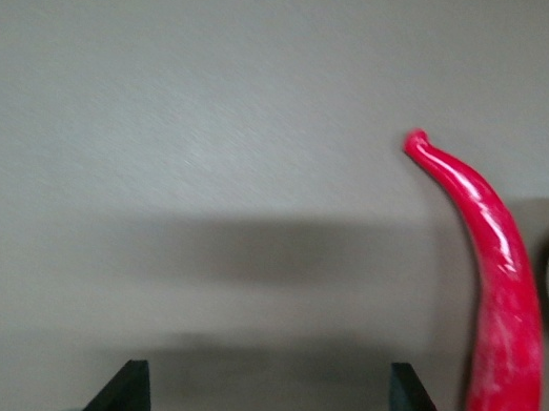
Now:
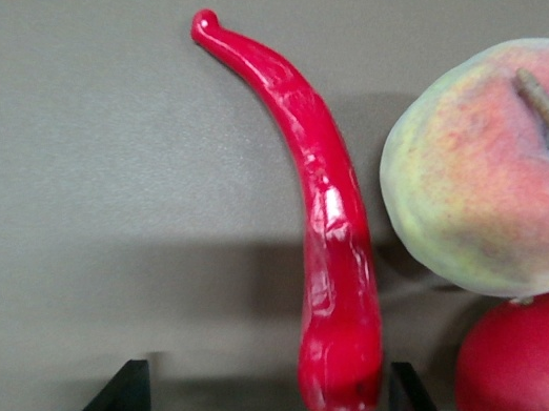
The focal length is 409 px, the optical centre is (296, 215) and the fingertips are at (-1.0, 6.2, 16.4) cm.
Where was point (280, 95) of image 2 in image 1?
[480, 208]
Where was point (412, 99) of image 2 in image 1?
out of view
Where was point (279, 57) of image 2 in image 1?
[479, 176]
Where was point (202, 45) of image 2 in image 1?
[411, 156]
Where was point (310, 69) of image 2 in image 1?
[492, 175]
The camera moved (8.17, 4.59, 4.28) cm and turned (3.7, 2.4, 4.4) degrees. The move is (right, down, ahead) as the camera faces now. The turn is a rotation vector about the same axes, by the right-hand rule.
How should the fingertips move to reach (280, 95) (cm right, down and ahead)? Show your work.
Match in image 1: (480, 208)
Lens distortion: small
Without the rotation = (480, 208) rotated by (-3.7, -2.4, -4.4) degrees = (460, 221)
Parallax in x = 460 - 280 = 180 px
Pixels from centre = 460 - 296 = 164 px
Depth = (focal length * move right - pixels from centre * move ahead) / parallax = (409 * 8.17 - 164 * 4.28) / 180 = (3341.53 - 701.92) / 180 = 2639.61 / 180 = 14.7 cm
Right of the camera = (x - centre x) * depth / focal length = (280 - 296) * 14.7 / 409 = -0.6 cm
Down from the camera = (y - centre y) * depth / focal length = (95 - 215) * 14.7 / 409 = -4.3 cm
From the fingertips = (right, down, depth) - fingertips = (-0.6, -4.3, 14.7) - (-1.0, 6.2, 16.4) = (0.4, -10.5, -1.7) cm
Between the fingers? no
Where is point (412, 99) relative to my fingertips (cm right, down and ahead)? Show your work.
Match in image 1: out of view, so can't triangulate
Depth ~ 16.9 cm
Right of the camera = (x - centre x) * depth / focal length = (412 - 296) * 16.9 / 409 = 4.8 cm
Down from the camera = (y - centre y) * depth / focal length = (99 - 215) * 16.9 / 409 = -4.8 cm
From the fingertips = (right, down, depth) - fingertips = (4.8, -4.8, 16.9) - (-1.0, 6.2, 16.4) = (5.8, -11.0, 0.5) cm
Between the fingers? no
